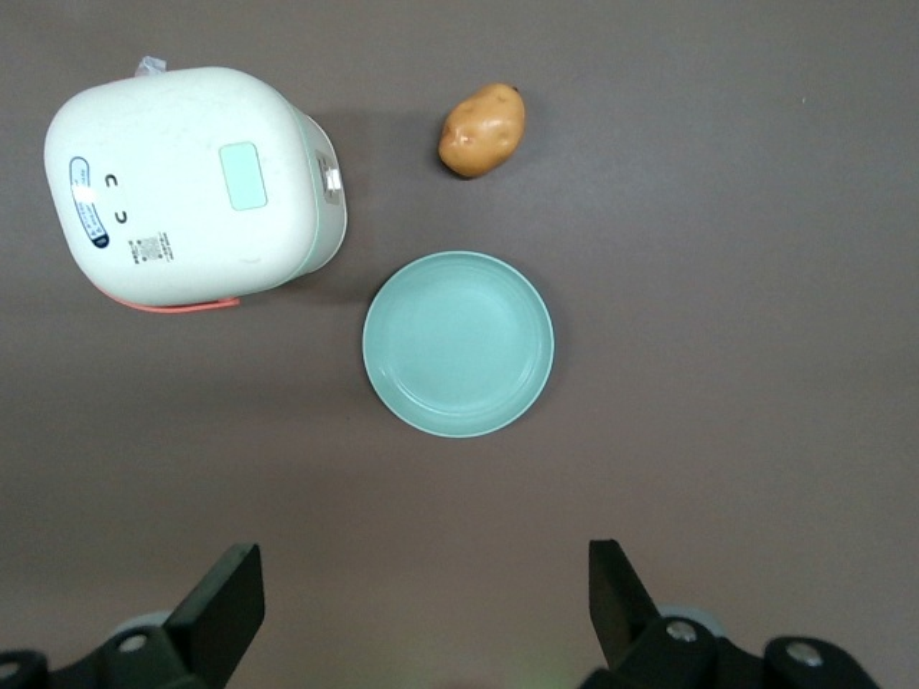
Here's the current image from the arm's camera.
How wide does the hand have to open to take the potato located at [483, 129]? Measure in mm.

Probably around 89 mm.

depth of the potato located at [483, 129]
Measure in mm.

Estimated at 500 mm.

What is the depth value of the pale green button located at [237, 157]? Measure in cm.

The camera is 38.3 cm from the pale green button located at [237, 157].

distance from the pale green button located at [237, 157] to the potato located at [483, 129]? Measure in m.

approx 0.220 m

